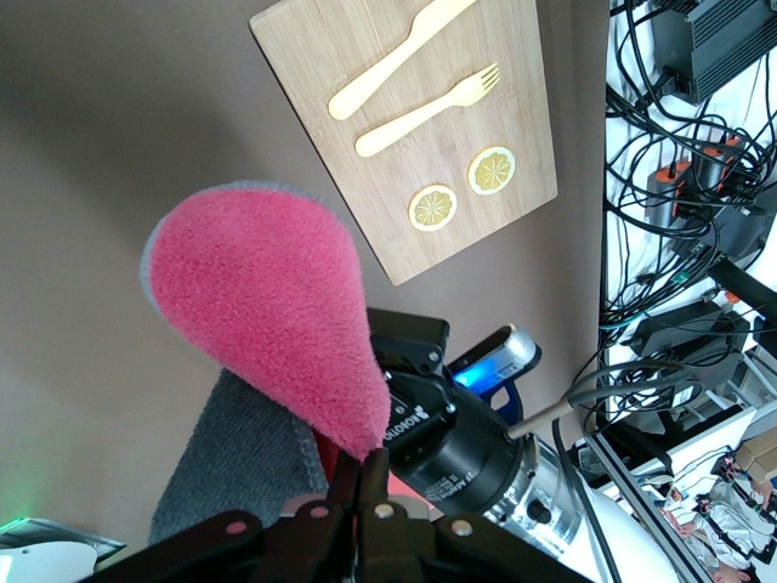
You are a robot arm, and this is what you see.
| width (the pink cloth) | 9.2 cm |
